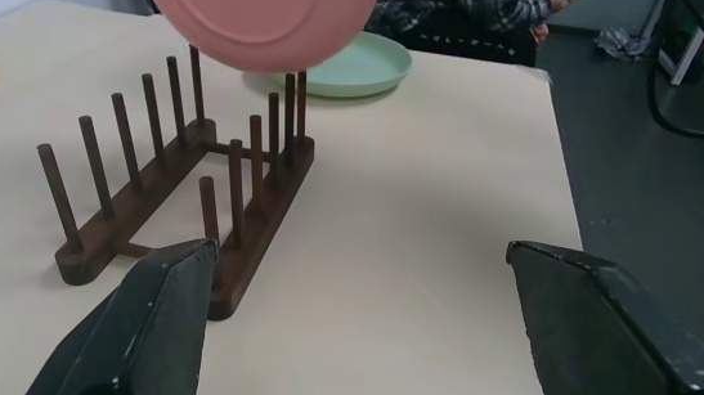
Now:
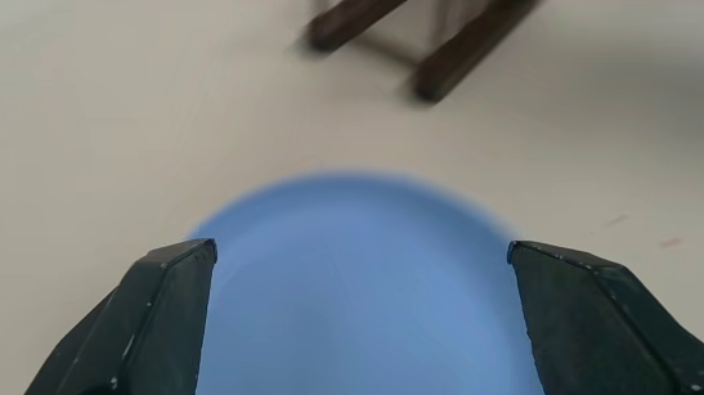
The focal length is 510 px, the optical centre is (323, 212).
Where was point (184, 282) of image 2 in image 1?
on the gripper
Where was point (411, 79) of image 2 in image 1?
hidden
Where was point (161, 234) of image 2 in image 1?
out of view
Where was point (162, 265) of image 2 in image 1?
on the gripper
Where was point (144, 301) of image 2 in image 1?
on the gripper
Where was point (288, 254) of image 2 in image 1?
out of view
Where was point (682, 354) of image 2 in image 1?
on the gripper
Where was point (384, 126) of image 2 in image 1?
hidden
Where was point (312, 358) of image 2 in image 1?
out of view
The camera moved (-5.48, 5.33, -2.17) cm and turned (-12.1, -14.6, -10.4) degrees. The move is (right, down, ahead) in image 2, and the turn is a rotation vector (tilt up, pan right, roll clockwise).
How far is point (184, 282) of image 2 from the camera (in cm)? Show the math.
Match in image 1: it moves with the camera, so can't triangulate
Depth by eye ≈ 8.4 cm
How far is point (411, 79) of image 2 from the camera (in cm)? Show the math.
Match in image 1: hidden, so can't triangulate
Depth by eye ≈ 35.4 cm
